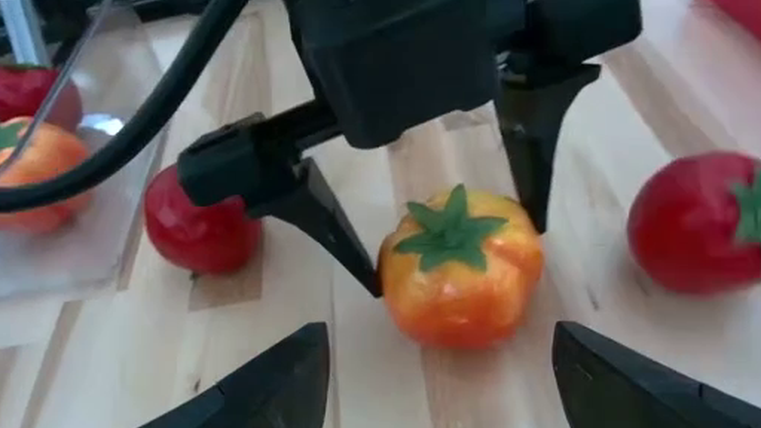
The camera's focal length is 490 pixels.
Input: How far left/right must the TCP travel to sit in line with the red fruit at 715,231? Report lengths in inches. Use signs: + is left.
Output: -5.0
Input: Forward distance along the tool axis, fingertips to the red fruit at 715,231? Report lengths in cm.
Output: 10.5
